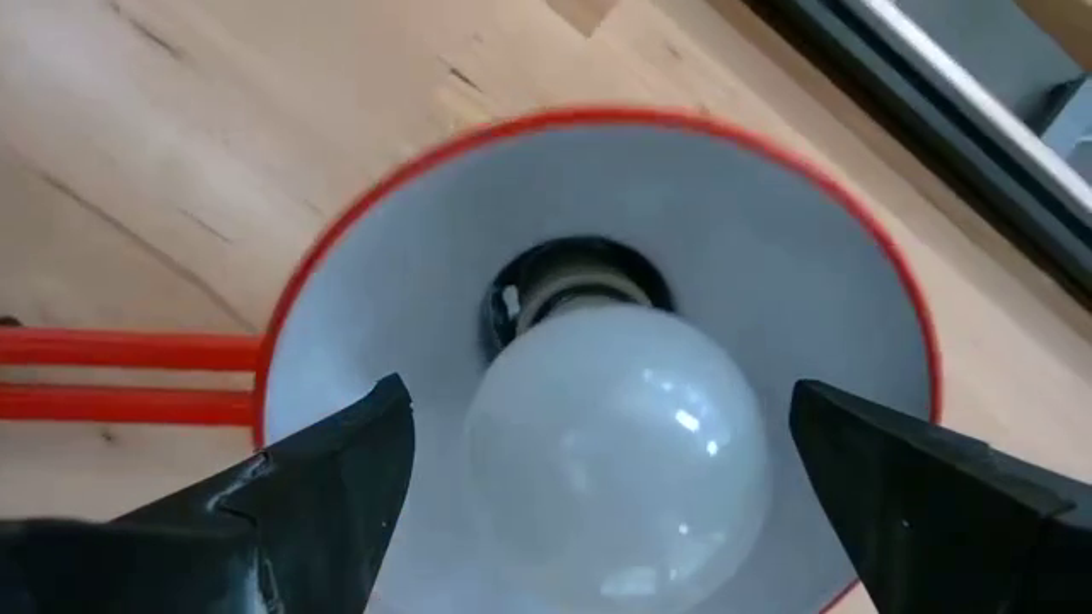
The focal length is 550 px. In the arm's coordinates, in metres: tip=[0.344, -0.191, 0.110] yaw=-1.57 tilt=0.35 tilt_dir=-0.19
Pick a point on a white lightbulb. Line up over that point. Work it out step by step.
White lightbulb: pixel (616, 447)
Going straight down, the gripper lands at: (609, 405)
Error right in the image ~ 0.000 m
Error up in the image ~ -0.006 m
Image right, in the arm's axes = (cos(yaw), sin(yaw)) = (cos(-1.57), sin(-1.57)) = (0.001, -1.000)
Image up, in the arm's axes = (-sin(yaw), cos(yaw)) = (1.000, 0.001)
Move = error right * image right + error up * image up = 0.000 * (0.001, -1.000) + (-0.006) * (1.000, 0.001) = (-0.006, 0.000) m
Target = tip + move = (0.344, -0.191) + (-0.006, 0.000) = (0.338, -0.191) m
Distance to move = sqrt((-0.006)**2 + 0.000**2) = 0.006 m
Lined up to begin with (within 0.02 m)? 0.006 < 0.02, so yes
